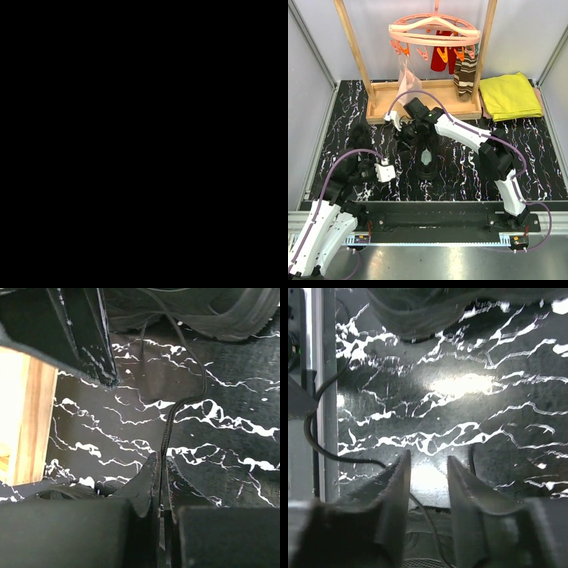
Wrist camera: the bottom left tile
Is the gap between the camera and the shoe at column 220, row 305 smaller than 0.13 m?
no
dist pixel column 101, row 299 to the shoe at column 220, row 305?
0.109 m
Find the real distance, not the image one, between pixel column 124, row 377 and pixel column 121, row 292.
0.120 m
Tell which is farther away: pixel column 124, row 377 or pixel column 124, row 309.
pixel column 124, row 377
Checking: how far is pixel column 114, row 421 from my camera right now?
0.358 m
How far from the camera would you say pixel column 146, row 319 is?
0.304 m
